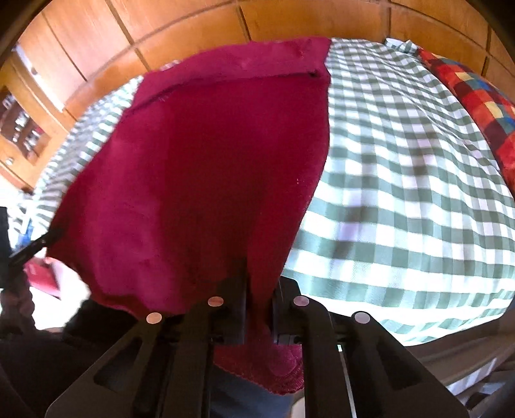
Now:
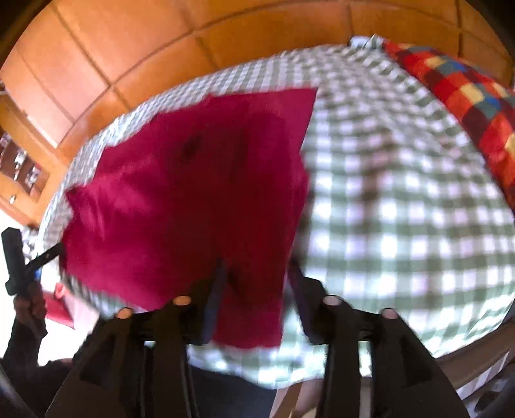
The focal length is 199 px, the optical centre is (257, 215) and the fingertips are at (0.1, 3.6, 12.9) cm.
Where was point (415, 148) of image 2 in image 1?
[449, 142]
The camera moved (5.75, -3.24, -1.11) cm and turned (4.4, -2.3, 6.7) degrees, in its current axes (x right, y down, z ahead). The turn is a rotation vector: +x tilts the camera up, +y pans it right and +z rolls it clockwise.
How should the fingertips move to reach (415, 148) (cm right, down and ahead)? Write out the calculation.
In image 1: (449, 142)
Lens distortion: too large to triangulate
Depth ~ 14.1 cm
Right of the camera ~ 15.5 cm
Down from the camera ~ -6.6 cm
Offset = (right, down, depth) - fingertips = (15.5, -6.6, 14.1) - (0.1, 3.6, 12.9) = (15.4, -10.2, 1.2) cm
If I closed now, would that point be between the fingertips? no
